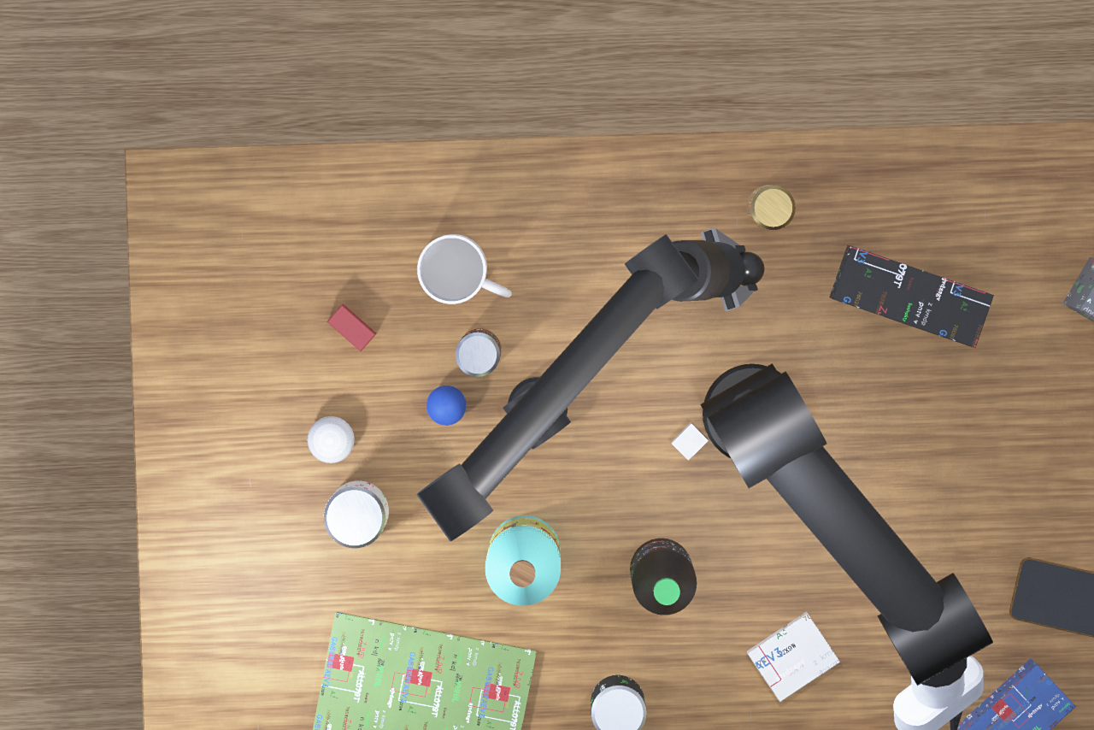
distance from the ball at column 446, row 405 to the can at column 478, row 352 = 0.12 m
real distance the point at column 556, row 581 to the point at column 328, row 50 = 1.23 m
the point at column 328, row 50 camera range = 6.22 m
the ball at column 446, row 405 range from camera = 5.43 m
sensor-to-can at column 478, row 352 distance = 5.34 m
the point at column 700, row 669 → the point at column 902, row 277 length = 0.54 m
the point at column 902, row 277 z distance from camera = 5.41 m
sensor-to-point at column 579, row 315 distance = 5.48 m
